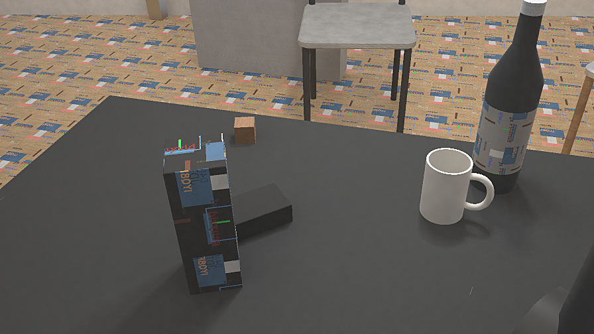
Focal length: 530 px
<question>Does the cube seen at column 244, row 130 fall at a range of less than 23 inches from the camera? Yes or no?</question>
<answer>no</answer>
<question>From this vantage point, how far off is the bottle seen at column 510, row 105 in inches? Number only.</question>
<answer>29.8</answer>
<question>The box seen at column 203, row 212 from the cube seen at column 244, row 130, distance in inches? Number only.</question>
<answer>14.5</answer>
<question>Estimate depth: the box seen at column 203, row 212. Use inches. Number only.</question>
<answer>24.6</answer>
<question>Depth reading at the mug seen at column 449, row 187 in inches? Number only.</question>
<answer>29.7</answer>
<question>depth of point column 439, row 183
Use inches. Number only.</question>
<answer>29.8</answer>
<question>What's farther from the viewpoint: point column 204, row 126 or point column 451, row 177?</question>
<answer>point column 204, row 126</answer>
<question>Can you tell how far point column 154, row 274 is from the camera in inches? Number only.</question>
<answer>29.0</answer>
